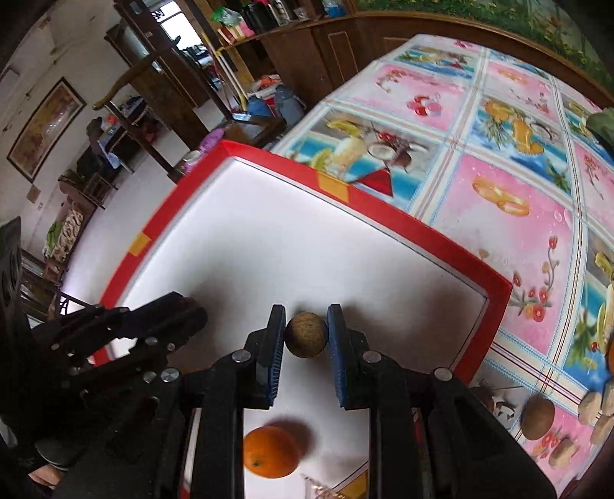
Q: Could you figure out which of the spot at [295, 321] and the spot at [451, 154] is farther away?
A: The spot at [451, 154].
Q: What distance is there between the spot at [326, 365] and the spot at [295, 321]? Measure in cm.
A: ~3.2 cm.
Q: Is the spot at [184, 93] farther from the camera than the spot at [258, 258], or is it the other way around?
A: The spot at [184, 93].
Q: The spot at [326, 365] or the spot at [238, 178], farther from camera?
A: The spot at [238, 178].
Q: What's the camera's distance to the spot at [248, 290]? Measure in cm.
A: ~15.3 cm.
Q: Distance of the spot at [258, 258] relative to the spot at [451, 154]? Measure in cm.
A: ~17.9 cm.
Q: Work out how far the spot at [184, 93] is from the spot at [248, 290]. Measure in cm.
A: ~384.4 cm.
